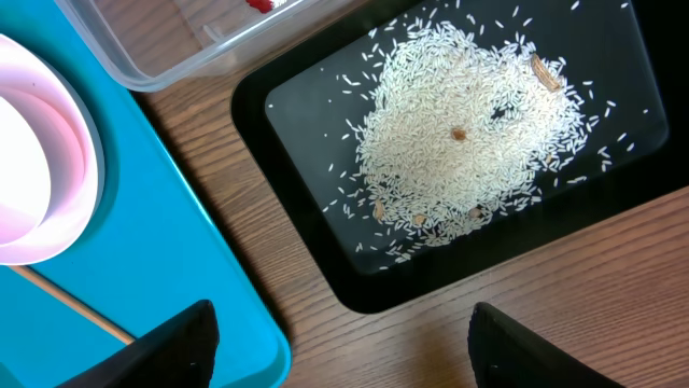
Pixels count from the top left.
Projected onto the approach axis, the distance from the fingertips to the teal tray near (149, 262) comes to 17.8 cm.
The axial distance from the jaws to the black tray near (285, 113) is 19.0 cm.
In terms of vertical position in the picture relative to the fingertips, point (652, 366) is further down.
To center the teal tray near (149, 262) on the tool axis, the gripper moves 17.0 cm to the left and 11.1 cm down.
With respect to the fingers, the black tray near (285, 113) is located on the left.
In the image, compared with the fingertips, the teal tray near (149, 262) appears higher.
